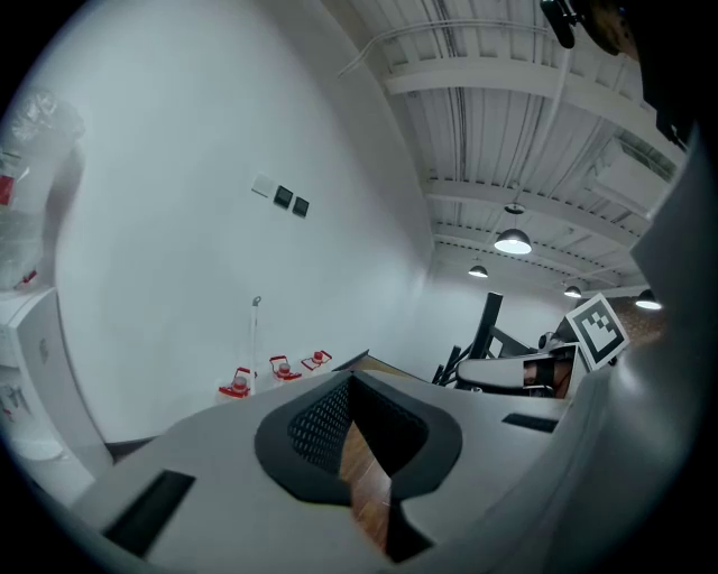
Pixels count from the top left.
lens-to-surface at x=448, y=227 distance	3.98 metres
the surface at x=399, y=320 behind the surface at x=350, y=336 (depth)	1.59 metres
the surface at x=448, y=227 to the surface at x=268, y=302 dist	4.52 metres
